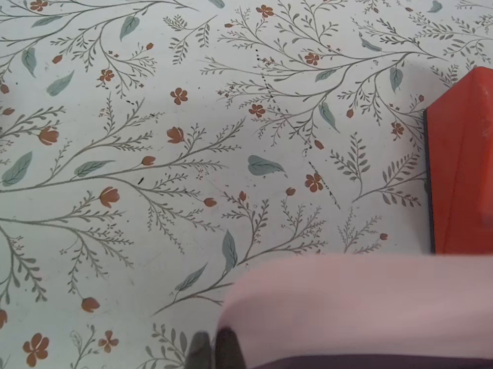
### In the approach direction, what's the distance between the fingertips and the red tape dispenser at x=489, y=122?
0.173 m

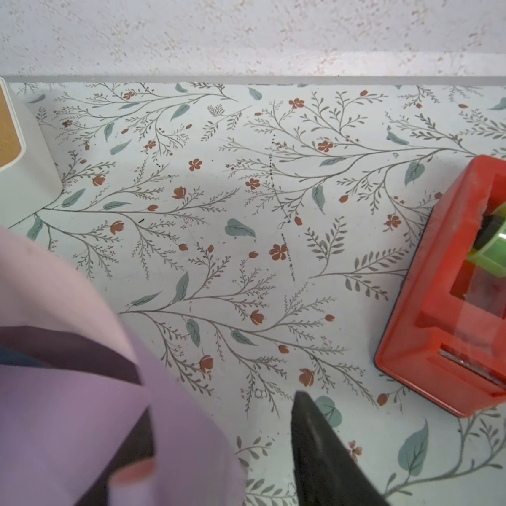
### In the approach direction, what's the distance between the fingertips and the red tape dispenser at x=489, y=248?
0.091 m

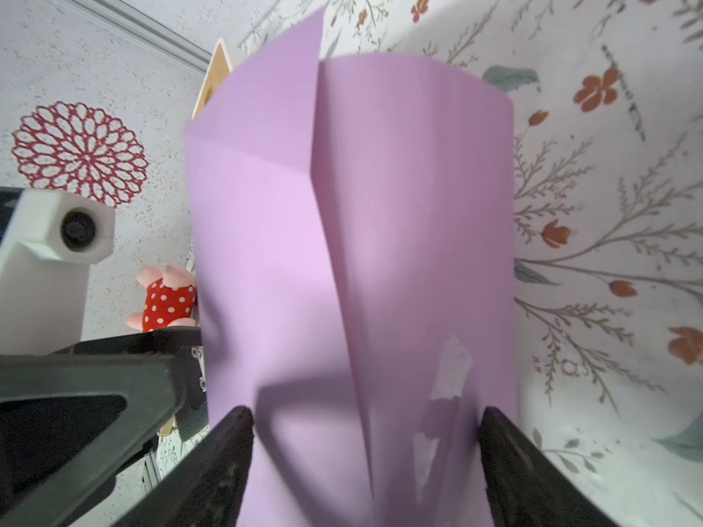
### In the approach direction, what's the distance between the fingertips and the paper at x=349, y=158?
0.009 m

